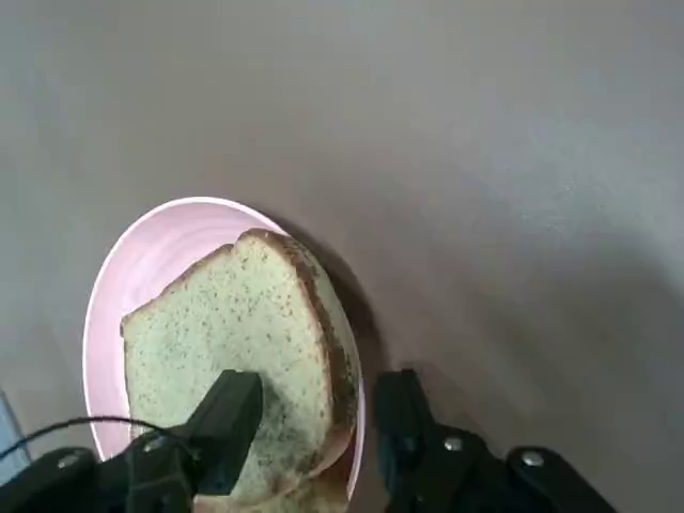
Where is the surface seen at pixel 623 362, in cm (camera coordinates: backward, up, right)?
(-15.4, -3.8, 10.4)

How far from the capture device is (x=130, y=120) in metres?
0.283

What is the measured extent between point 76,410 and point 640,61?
15.83 inches

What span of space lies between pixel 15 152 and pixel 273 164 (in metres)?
0.278

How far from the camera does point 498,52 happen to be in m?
0.173

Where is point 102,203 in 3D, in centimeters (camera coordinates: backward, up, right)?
(-29.9, 4.2, -17.7)

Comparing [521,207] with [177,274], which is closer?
[521,207]

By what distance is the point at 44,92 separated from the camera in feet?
1.090

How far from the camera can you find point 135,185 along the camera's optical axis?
0.282m

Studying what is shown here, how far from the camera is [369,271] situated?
201mm

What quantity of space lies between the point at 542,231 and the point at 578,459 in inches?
3.56

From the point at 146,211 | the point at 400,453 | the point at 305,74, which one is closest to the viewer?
the point at 400,453

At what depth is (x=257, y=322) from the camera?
0.175 metres

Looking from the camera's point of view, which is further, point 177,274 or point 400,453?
point 177,274

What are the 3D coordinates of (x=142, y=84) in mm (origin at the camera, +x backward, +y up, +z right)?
(-277, 119, -137)

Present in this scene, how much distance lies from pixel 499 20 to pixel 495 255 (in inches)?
3.91

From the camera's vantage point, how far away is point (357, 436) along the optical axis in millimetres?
185

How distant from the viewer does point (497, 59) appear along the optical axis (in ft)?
0.569

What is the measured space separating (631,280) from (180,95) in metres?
0.262

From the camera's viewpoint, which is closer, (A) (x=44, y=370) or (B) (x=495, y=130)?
(B) (x=495, y=130)

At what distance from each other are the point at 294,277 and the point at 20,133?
334mm

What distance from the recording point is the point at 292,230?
0.728ft

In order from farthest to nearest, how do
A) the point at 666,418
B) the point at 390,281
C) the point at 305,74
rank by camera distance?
the point at 305,74 → the point at 390,281 → the point at 666,418
